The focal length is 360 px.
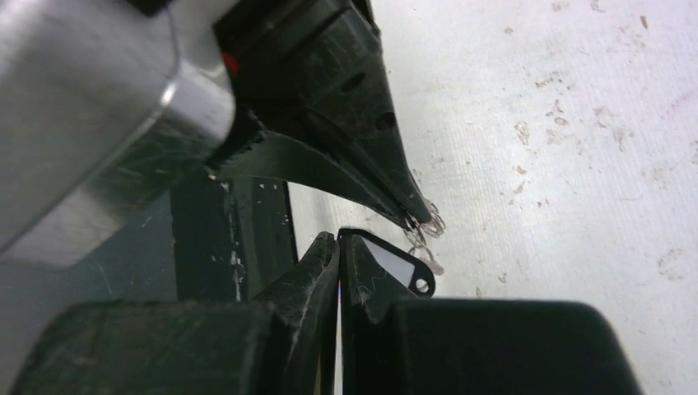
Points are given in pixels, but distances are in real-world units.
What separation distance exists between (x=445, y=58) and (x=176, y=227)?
0.329m

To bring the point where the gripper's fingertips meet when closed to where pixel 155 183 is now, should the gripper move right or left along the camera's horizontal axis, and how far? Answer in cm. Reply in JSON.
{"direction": "left", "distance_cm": 2.7}

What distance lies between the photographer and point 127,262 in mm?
394

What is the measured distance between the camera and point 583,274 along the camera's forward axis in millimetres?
288

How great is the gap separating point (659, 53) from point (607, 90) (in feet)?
0.167

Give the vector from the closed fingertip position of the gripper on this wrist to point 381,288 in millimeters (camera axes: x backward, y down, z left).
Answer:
(64, 4, -11)

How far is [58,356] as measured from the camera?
3.1 cm

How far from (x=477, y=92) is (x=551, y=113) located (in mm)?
66

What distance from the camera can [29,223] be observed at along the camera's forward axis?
4.7cm

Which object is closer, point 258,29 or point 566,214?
point 258,29

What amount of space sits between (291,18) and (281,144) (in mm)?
33

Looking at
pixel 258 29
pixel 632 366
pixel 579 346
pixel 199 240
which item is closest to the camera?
pixel 579 346

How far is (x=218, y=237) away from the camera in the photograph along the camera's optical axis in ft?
1.215

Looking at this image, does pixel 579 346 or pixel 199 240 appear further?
pixel 199 240

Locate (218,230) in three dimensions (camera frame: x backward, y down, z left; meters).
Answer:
(-0.371, 0.035, 0.133)

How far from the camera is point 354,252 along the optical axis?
11.6cm

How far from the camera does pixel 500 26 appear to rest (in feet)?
1.107

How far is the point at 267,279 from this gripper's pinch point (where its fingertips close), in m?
0.225

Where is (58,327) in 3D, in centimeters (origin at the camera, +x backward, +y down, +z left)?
(-3.3, 1.2, 2.7)

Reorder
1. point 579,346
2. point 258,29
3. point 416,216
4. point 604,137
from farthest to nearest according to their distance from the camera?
point 604,137
point 416,216
point 258,29
point 579,346

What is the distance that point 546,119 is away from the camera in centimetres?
31.4

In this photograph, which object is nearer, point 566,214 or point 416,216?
point 416,216

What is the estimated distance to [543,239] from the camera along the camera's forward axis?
0.299m

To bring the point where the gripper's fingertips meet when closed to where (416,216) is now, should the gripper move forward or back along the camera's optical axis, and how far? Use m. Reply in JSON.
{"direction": "forward", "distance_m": 0.022}

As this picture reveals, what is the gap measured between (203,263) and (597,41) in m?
0.429

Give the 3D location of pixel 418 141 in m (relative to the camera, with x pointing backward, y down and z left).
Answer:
(-0.338, -0.053, -0.068)

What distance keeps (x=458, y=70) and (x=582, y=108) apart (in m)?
0.113
